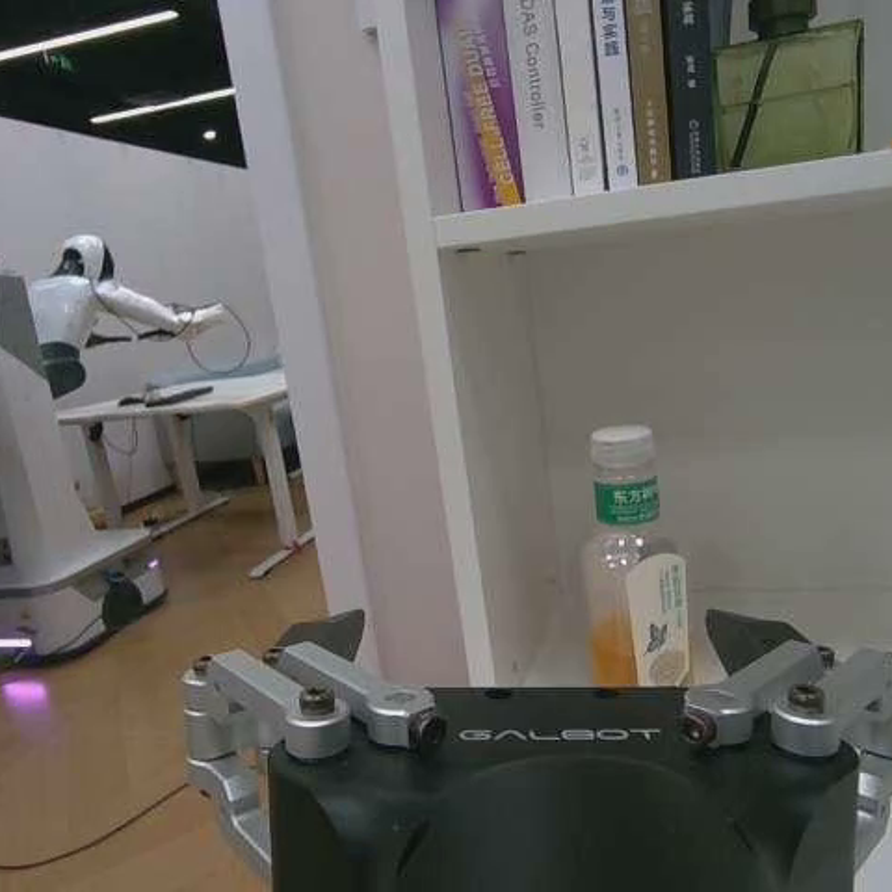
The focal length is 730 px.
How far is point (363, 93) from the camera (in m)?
0.660
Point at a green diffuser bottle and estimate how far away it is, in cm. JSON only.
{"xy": [787, 88], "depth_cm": 46.5}
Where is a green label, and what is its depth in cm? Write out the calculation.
Position in the image: (621, 502)
Endpoints: (597, 504), (658, 500)
Span in the image = sqrt((658 - 597)**2 + (504 - 500)**2) = 61 px
Real span ~ 3.8 cm
Depth = focal length * real span / span in the image = 730 * 3.8 / 61 = 45.5 cm
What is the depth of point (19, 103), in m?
4.928
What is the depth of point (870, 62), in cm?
55.4
